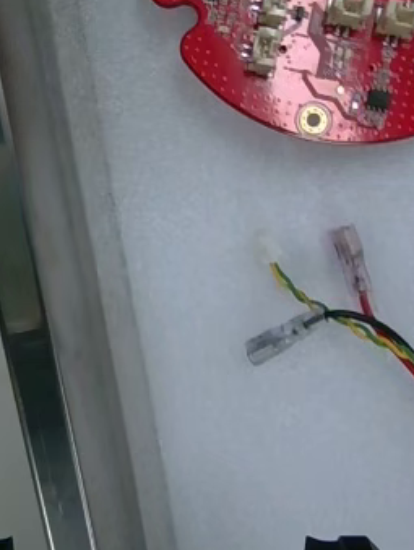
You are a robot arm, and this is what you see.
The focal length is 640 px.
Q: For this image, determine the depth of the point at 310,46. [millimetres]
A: 140 millimetres
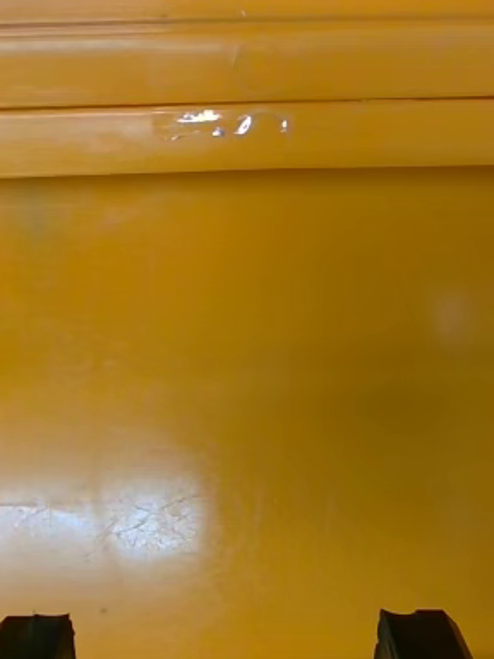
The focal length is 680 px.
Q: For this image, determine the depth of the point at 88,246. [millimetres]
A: 227 millimetres
